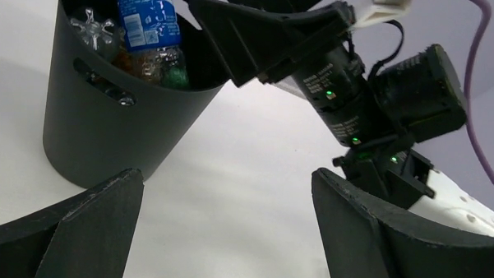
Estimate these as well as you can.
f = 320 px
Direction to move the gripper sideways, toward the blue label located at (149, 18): left.
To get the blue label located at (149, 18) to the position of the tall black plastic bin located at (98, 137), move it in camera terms 6 cm left, 13 cm down and 1 cm forward.
